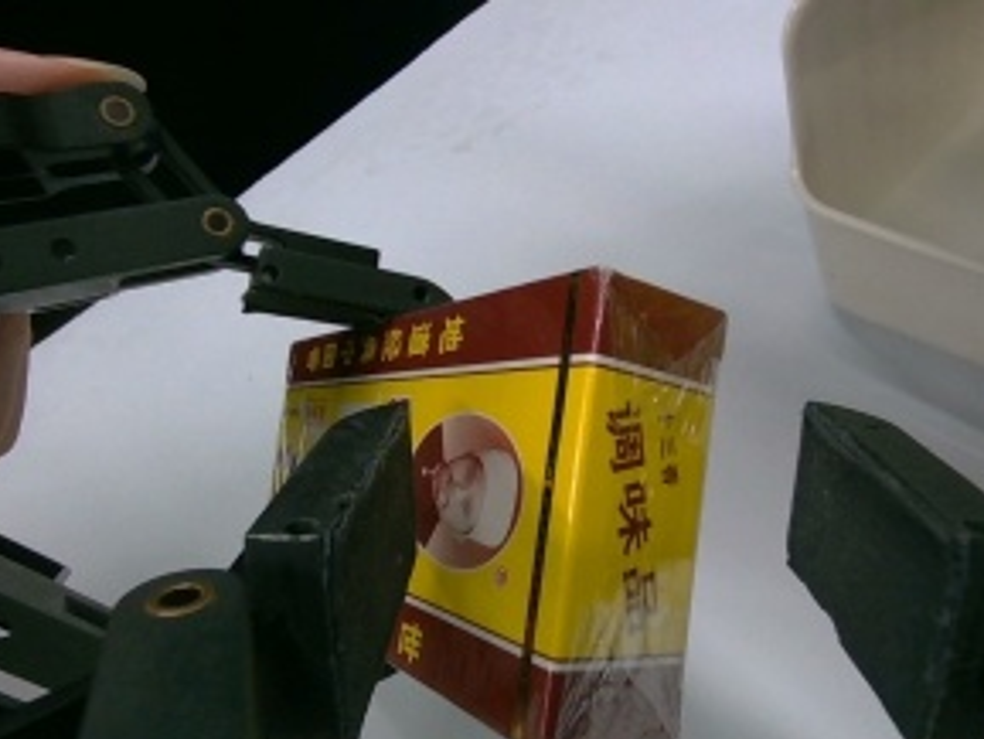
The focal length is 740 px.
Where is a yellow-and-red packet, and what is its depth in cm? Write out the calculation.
Location: (553, 372)
Edges: (465, 707), (514, 287)
Apparent size = √((514 − 465)² + (707 − 287)²) = 423 px
Real size ≈ 6.1 cm
Distance from the camera = focal length × real size / apparent size = 740 × 6.1 / 423 = 10.7 cm
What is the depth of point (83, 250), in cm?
11.7
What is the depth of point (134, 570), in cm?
28.2
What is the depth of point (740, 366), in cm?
24.2
